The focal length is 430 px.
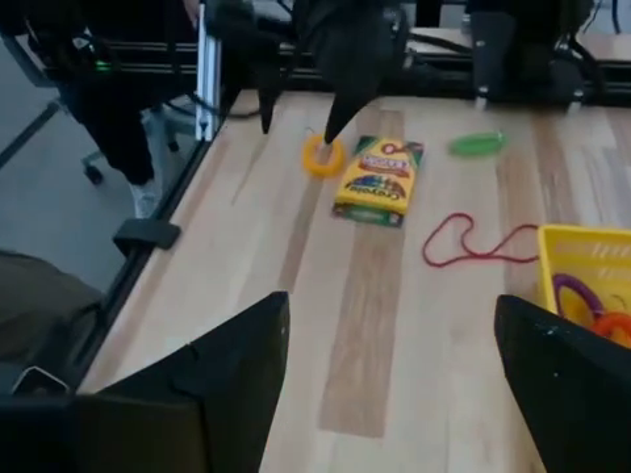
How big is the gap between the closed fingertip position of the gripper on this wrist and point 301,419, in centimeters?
22.3

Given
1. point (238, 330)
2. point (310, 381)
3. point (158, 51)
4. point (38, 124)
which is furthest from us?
point (38, 124)

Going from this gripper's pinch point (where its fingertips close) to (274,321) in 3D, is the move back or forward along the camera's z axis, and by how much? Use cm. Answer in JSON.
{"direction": "back", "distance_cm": 1.8}

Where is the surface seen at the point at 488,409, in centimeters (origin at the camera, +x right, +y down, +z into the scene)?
(12.1, 12.1, 28.6)

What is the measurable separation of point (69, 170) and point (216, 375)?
6.651 feet

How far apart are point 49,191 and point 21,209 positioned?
114mm

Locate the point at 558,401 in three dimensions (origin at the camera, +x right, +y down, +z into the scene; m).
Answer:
(0.045, 0.031, 0.075)

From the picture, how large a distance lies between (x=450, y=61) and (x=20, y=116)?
2.228m

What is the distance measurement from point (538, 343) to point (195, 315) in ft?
1.050

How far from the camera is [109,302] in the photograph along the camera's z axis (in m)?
0.383

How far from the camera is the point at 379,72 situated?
0.285 metres

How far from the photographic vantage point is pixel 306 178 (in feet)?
1.485

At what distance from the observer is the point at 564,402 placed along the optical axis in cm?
7.3

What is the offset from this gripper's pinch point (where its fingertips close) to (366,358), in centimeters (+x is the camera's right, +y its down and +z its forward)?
(1.9, 7.3, 21.4)

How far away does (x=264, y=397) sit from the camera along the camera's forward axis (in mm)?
87

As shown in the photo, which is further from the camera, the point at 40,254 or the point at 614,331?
the point at 40,254

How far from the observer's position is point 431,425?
0.937ft

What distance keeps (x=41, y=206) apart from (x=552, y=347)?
1945 millimetres

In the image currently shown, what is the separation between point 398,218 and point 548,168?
0.173 m

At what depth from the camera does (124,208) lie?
1.638 metres

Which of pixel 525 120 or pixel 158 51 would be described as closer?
pixel 525 120

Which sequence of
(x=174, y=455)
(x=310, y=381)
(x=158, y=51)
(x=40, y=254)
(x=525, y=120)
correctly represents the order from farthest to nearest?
(x=40, y=254), (x=158, y=51), (x=525, y=120), (x=310, y=381), (x=174, y=455)

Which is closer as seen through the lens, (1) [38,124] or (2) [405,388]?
(2) [405,388]

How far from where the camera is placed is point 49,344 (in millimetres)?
323

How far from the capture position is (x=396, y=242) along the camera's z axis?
0.387 metres

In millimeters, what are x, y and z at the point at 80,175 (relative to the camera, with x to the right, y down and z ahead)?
(-931, -244, 1785)

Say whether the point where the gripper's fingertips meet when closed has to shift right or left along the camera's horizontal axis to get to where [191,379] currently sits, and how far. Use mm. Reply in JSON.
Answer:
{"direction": "left", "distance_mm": 39}
